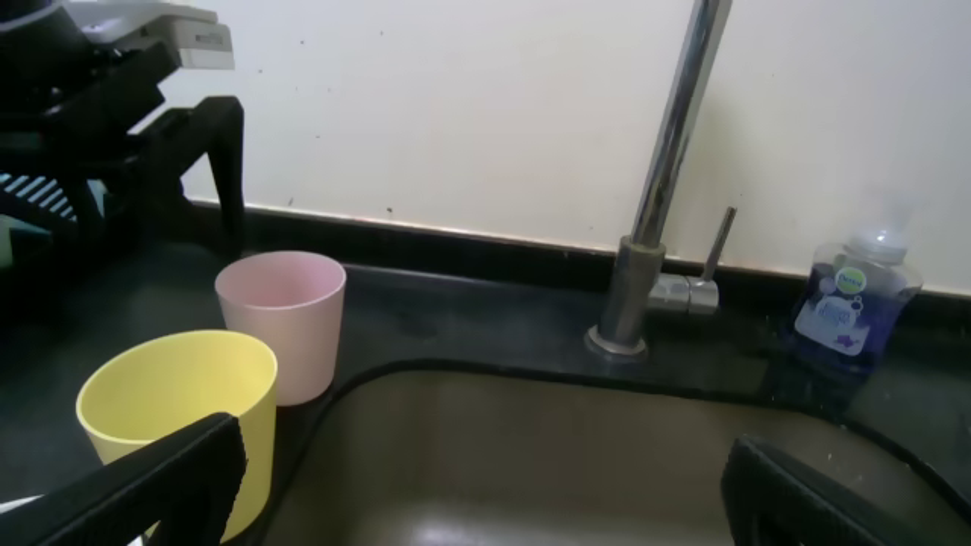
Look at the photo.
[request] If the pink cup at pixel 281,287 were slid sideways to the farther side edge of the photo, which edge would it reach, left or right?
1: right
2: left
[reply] 1
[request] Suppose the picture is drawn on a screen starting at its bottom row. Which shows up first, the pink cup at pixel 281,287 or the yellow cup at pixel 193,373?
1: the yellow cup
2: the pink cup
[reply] 1
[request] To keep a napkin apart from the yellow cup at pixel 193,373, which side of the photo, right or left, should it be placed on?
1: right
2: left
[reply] 1
